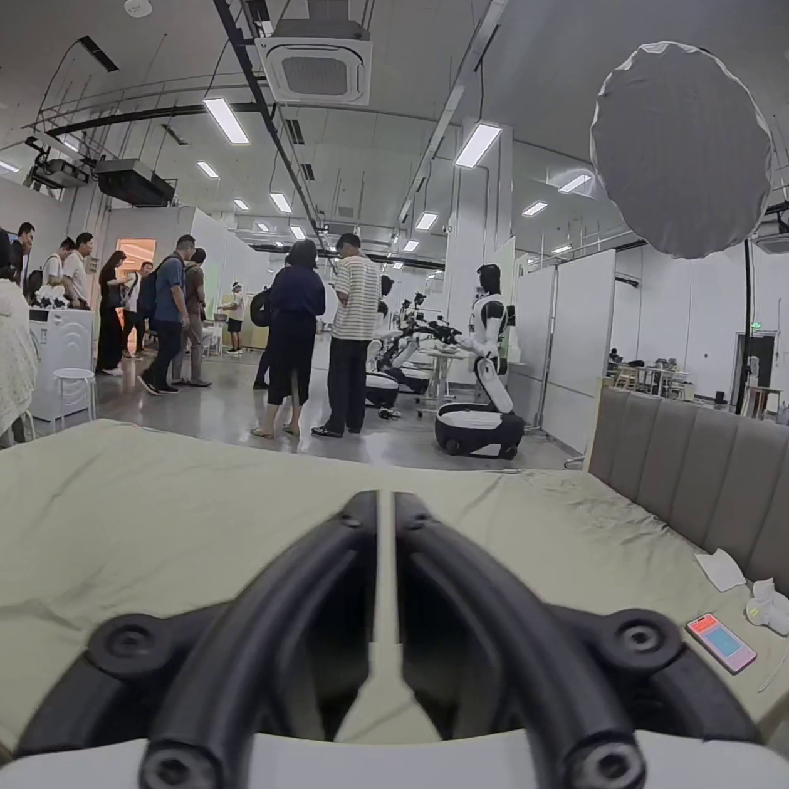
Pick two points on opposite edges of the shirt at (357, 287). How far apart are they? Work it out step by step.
True size ≈ 75.8 cm
Opposite edges: (355, 340), (359, 255)
Size in pixels = √((359 - 355)² + (340 - 255)²) = 85 px
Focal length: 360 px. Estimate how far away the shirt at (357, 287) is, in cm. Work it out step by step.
Distance from the camera = focal length · true size / size in pixels = 360 · 75.8 / 85 = 321.0 cm
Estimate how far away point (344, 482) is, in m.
1.027
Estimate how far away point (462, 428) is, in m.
2.682
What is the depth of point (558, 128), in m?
5.519
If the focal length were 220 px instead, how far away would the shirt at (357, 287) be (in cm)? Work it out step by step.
Distance from the camera = focal length · true size / size in pixels = 220 · 75.8 / 85 = 196.2 cm
